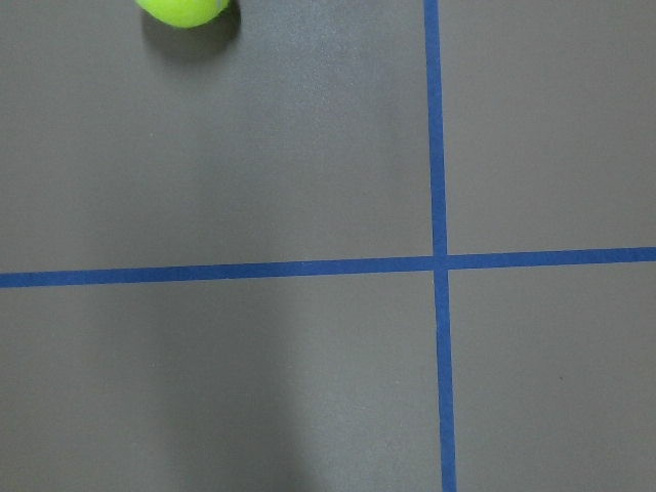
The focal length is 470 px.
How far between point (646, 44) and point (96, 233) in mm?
412

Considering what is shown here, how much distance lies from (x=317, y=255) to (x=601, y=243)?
202 millimetres

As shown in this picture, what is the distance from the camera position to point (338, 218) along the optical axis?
333 millimetres

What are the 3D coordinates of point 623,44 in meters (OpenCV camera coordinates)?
(0.211, -0.143, 0.337)

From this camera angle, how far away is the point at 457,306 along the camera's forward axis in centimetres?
33.4

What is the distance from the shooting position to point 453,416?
334mm

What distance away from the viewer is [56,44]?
1.079 ft

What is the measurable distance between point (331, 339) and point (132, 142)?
0.196m

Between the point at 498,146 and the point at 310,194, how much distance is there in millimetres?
138

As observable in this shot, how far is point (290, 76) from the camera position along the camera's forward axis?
0.332 meters

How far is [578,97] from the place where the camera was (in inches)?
13.22

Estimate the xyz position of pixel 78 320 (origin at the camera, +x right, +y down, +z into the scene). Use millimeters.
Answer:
(-174, 53, 329)

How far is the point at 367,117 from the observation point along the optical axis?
33.3 cm

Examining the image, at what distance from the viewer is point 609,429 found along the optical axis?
335mm

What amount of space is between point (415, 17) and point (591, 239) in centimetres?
20.1

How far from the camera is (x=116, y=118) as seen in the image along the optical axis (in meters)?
0.329

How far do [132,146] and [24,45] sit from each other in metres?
0.104

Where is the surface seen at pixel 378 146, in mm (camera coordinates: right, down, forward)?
(36, -69, 333)
